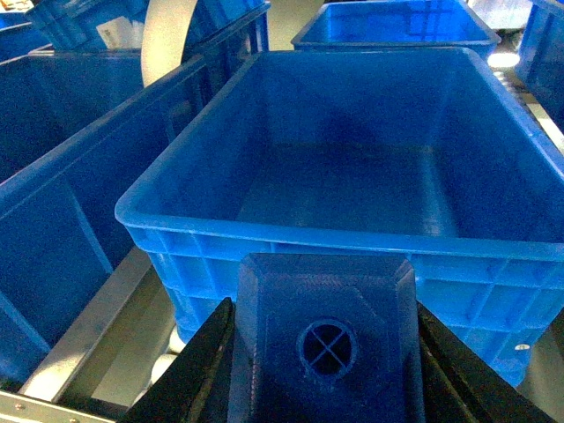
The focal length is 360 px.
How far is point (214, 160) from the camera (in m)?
0.406
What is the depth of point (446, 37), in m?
0.871
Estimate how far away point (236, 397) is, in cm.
7.5
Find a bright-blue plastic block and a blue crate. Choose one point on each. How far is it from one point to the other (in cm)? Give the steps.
Bright-blue plastic block: at (326, 347), depth ≈ 7.3 cm
Blue crate: at (355, 25), depth ≈ 92.7 cm
Difference in the image plane ≈ 55.7 cm
Depth difference = 92.7 - 7.3 = 85.4 cm
Total distance = √(difference in the image plane² + depth difference²) = √(55.7² + 85.4²) = 102.0 cm
